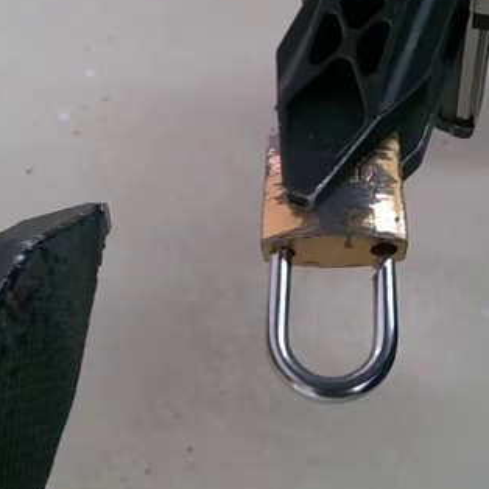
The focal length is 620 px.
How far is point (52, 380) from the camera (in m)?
0.08
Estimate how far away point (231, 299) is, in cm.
22.0
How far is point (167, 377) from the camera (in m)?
0.20
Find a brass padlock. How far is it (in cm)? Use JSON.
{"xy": [357, 226], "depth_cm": 9.8}
